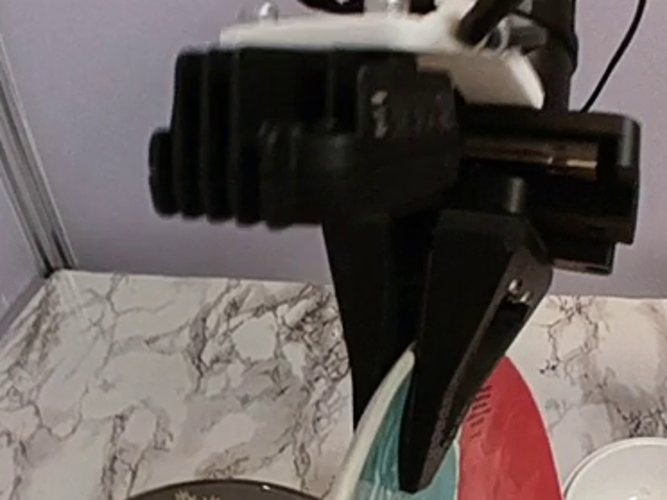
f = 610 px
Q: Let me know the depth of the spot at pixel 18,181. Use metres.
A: 0.583 metres.
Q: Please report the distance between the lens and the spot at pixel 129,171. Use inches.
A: 22.9 inches.
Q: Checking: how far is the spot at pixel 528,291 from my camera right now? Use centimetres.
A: 16.1 centimetres.
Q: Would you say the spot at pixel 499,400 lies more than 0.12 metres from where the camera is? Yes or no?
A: Yes.
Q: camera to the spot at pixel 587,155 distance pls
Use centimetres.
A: 12.9 centimetres.
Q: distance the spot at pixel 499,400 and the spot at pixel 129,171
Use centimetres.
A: 47.1 centimetres.
